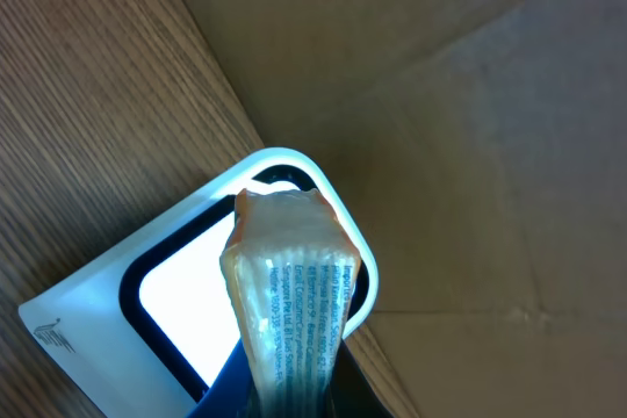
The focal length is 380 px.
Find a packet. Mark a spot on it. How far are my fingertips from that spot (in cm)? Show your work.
Where the fingertips would meet: pixel (298, 345), depth ≈ 9.5 cm
Packet: pixel (290, 260), depth ≈ 6.3 cm
Forward = object depth − fingertip depth = 6.3 − 9.5 = -3.2 cm
Right of the fingertips ≈ -0.1 cm
Down from the fingertips ≈ -2.6 cm
Distance = √(forward² + right² + down²) = √((-3.2)² + (-0.1)² + (-2.6)²) = 4.1 cm
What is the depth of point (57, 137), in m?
0.181
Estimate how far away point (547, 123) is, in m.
0.155
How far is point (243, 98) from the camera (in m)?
0.250
